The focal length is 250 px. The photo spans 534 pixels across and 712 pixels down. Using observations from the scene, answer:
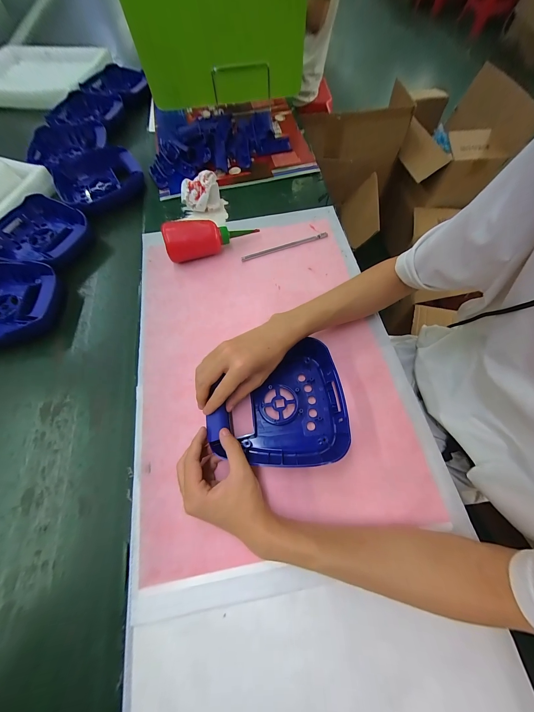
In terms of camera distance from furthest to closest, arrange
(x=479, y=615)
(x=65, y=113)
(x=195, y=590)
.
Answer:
(x=65, y=113) > (x=195, y=590) > (x=479, y=615)

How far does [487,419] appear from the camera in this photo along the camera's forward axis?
1.130 ft

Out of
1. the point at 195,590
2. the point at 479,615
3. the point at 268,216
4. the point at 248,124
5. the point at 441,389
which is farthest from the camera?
the point at 248,124

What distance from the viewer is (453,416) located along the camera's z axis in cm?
37.0

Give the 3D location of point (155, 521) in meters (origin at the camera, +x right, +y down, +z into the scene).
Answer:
(-0.136, 0.202, 0.301)

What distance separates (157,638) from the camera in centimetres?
25.9

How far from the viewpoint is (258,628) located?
0.261 metres

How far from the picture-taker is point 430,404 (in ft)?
1.286

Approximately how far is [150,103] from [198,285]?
0.585 m

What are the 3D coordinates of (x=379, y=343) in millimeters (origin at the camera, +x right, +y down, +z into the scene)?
(180, -19, 394)

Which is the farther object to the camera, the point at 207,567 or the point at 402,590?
the point at 207,567

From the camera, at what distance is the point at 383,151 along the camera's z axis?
106.0 centimetres

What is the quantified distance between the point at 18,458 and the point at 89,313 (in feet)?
0.793

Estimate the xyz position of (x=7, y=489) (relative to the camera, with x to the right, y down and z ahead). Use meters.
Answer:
(-0.353, 0.182, 0.336)

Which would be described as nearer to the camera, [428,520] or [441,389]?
[428,520]

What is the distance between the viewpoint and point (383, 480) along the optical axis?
0.319 meters

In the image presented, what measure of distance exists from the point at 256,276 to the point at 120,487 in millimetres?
386

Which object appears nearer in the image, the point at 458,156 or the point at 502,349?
the point at 502,349

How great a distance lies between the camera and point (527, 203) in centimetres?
22.4

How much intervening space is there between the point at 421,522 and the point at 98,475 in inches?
16.42

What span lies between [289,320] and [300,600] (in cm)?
32.0

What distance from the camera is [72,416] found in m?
0.370

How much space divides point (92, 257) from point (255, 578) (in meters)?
0.618
